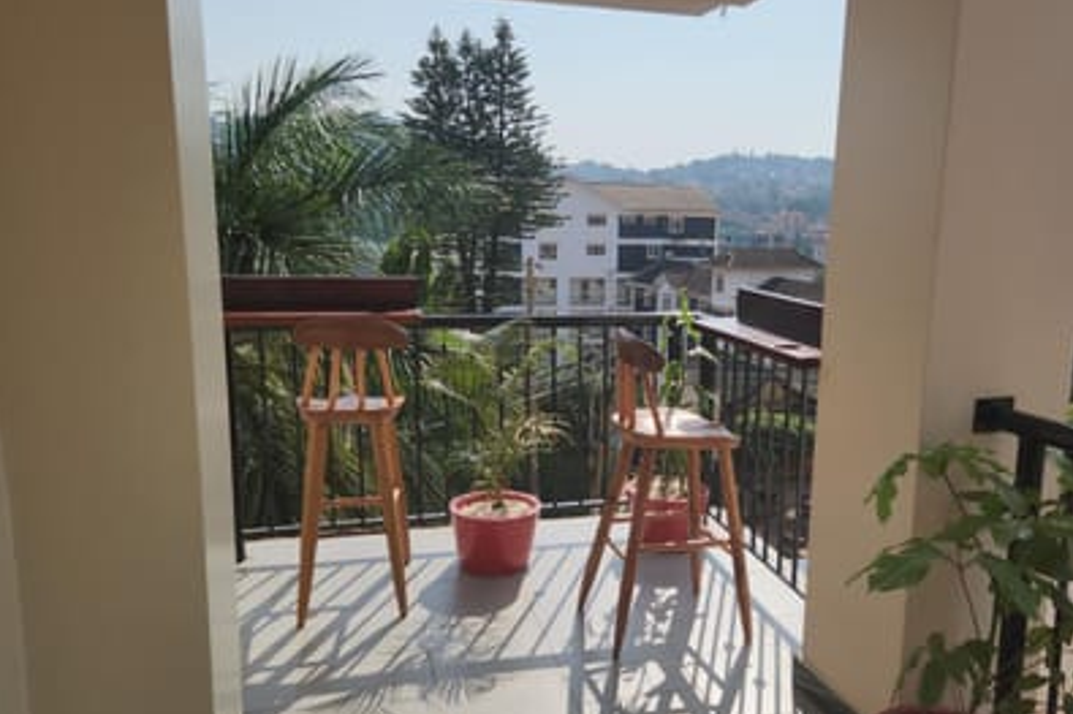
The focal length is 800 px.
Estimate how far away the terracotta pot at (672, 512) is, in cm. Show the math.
Edge pixels: (646, 505), (706, 505)
Actual size ~ 22.6 cm
Size in pixels = 706 - 646 = 60 px
Depth = focal length * actual size / size in pixels = 800 * 22.6 / 60 = 301.3 cm
